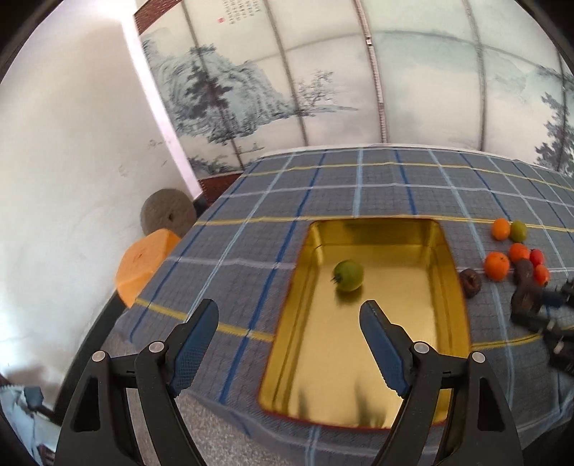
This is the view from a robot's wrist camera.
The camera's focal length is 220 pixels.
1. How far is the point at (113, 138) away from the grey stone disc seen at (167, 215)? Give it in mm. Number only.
716
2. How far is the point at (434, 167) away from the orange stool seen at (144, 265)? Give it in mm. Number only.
957
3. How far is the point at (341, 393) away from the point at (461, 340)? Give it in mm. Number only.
123
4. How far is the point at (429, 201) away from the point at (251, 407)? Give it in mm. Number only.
406
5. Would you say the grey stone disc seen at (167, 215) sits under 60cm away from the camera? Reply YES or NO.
NO.
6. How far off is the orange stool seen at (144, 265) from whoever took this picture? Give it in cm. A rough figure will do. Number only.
69
